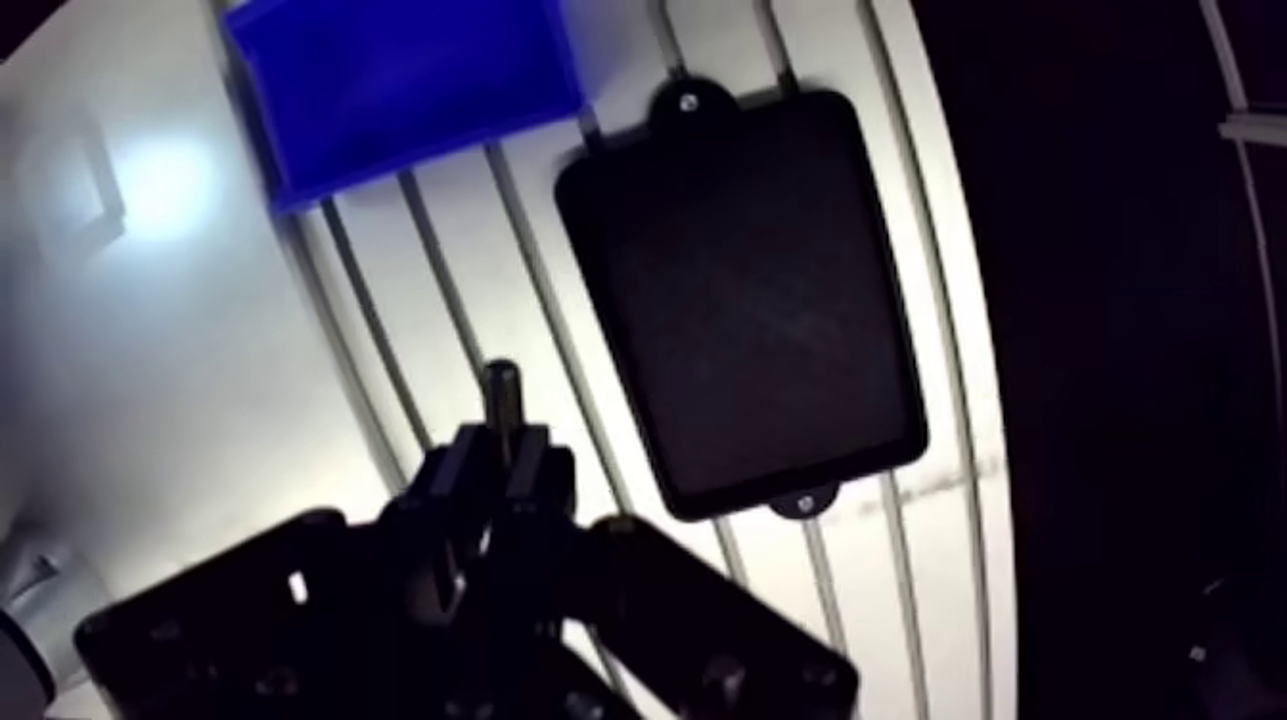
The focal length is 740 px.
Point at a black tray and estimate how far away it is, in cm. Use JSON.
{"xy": [738, 288], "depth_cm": 36.2}
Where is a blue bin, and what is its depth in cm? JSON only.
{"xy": [403, 79], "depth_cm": 33.9}
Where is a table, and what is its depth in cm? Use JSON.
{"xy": [152, 383], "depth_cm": 40.5}
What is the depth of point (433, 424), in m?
0.410
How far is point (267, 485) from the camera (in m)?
0.424
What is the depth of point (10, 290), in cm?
38.9
